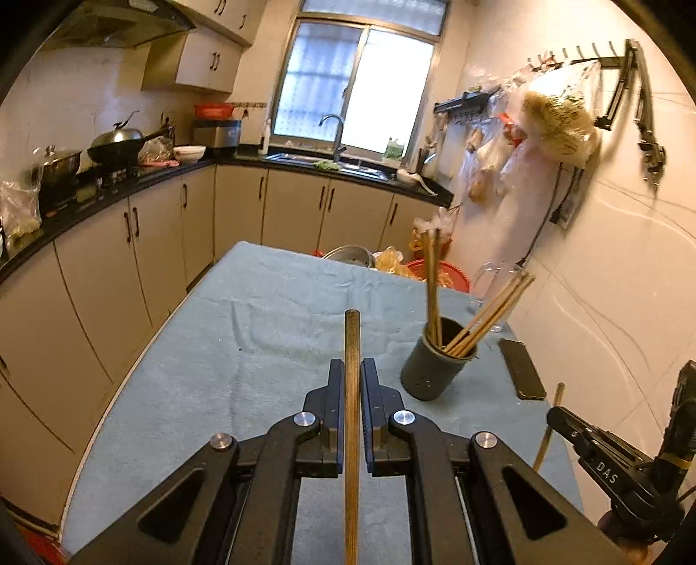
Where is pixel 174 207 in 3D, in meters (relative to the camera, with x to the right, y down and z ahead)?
(-0.860, -0.453, 1.062)

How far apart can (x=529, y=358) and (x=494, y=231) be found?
0.626m

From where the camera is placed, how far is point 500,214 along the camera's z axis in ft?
2.913

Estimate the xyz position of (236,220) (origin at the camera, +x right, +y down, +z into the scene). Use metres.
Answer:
(-0.709, -0.502, 1.551)

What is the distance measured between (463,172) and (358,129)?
0.958 meters

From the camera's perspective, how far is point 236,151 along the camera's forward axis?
4.895 feet

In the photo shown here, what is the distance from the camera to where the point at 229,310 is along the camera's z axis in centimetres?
41.5

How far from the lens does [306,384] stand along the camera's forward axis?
1.117ft

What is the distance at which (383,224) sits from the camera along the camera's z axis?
151.9 cm

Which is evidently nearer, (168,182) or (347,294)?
(347,294)

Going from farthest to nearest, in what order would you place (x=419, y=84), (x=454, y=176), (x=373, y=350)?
(x=419, y=84)
(x=454, y=176)
(x=373, y=350)

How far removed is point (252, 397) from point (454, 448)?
291 millimetres

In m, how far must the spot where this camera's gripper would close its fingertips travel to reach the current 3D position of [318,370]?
0.248

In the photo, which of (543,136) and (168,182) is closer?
(543,136)

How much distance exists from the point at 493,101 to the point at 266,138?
142.6cm

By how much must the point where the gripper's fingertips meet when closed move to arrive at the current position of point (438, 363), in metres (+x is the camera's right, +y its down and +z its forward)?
(0.113, 0.046, 0.184)

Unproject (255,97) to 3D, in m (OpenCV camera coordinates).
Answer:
(-0.700, -1.533, 1.518)

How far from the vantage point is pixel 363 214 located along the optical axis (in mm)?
1495

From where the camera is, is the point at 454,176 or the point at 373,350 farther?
the point at 454,176

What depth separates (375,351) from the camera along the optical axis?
16.63 inches

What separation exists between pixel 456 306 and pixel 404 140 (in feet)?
5.658

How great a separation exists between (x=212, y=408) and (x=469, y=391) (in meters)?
0.384

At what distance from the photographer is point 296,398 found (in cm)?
32.0

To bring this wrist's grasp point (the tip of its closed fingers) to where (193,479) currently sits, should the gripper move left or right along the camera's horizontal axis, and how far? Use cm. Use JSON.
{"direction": "left", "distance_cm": 4.0}

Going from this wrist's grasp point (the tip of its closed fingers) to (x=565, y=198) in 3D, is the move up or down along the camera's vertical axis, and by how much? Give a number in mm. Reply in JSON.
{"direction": "up", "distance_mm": 310}

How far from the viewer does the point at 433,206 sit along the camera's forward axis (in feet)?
4.673

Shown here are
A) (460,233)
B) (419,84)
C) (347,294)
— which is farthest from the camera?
(419,84)
